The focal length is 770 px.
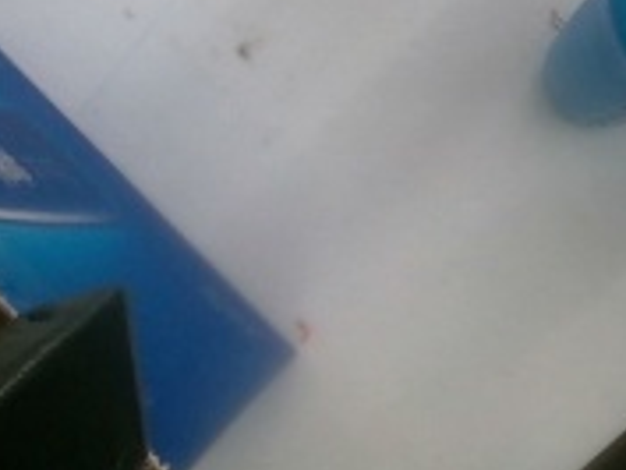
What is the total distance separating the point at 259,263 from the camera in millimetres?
380

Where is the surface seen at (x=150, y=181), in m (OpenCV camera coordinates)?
(-0.077, -0.025, 0.387)

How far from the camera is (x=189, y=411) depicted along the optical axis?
260 millimetres

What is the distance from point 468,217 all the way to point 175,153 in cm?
14.4

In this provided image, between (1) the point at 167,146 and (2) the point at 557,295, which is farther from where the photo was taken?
(1) the point at 167,146

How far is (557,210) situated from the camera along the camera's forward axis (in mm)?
351

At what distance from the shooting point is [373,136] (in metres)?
0.365

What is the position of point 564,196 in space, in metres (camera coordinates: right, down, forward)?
(0.118, -0.018, 0.350)

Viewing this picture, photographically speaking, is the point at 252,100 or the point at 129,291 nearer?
the point at 129,291

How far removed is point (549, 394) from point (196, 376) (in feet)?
0.578

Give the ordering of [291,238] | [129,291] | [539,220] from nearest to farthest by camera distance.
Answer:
[129,291]
[539,220]
[291,238]

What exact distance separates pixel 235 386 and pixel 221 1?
0.183 meters

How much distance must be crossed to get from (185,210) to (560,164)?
180mm

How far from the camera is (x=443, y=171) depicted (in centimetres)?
36.0

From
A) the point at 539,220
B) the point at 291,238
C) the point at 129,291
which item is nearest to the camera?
the point at 129,291

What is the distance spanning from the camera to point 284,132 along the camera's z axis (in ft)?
1.223

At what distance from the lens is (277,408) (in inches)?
15.15

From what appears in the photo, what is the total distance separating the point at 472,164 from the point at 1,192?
0.649ft

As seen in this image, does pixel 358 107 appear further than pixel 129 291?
Yes

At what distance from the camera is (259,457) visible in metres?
0.389

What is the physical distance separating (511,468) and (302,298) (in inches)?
5.25

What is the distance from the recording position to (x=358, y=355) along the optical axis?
375 mm

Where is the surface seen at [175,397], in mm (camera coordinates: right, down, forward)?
(-45, 55, 260)
